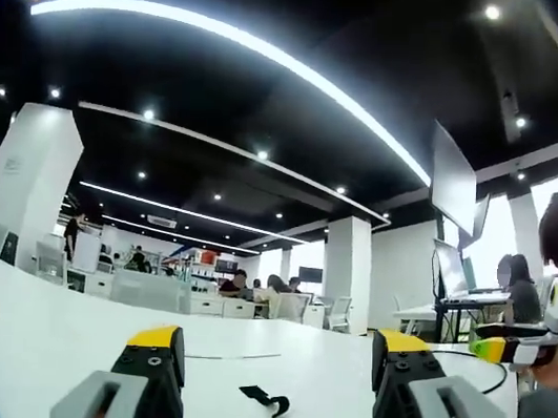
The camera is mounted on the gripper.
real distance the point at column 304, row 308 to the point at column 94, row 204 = 6.37 m
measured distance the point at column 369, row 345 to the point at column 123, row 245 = 6.40 m
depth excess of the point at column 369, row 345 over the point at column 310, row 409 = 0.39 m
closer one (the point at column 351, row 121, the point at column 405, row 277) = the point at column 351, row 121
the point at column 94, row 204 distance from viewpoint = 4.83 m
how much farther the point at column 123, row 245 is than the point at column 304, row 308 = 2.54 m
